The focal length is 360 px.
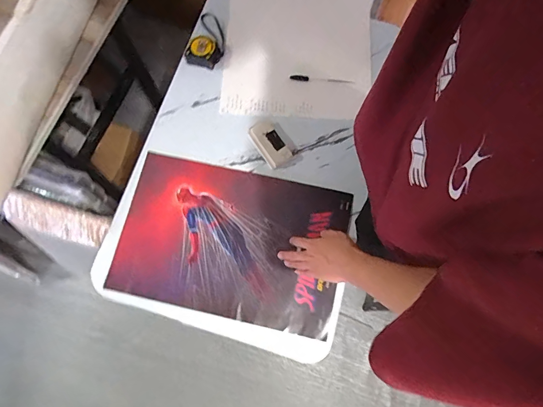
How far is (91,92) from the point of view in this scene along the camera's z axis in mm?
1098

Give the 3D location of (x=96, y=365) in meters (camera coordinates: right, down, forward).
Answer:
(-0.664, 0.614, 1.356)

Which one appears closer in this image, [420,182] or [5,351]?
[420,182]

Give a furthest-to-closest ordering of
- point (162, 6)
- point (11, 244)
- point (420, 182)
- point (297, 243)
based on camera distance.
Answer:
point (162, 6) > point (11, 244) > point (297, 243) > point (420, 182)

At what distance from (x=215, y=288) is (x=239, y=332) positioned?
98 millimetres

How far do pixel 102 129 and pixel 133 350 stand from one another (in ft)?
2.839

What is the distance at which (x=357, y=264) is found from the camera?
0.563m

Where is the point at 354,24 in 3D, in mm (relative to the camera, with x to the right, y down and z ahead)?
(275, -596, 1189)

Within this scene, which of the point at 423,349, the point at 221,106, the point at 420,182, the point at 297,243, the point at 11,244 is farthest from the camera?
the point at 11,244

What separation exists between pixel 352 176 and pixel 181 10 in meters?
1.113

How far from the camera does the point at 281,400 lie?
1.264m

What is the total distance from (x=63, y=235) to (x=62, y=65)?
44.3cm

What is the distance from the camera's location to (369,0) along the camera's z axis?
116.2 cm

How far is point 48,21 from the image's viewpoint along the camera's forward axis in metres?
0.721

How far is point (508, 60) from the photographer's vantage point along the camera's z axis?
26.1 cm

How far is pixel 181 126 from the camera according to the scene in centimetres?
80.5

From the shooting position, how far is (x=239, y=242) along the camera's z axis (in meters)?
0.738

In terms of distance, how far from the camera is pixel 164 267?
2.430 ft

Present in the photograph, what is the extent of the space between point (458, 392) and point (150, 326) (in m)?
1.353

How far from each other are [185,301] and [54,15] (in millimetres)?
639

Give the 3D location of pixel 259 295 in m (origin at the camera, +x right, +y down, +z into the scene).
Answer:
(-0.024, 0.185, 0.717)

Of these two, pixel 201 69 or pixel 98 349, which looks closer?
pixel 201 69

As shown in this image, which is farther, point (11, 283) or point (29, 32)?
point (11, 283)
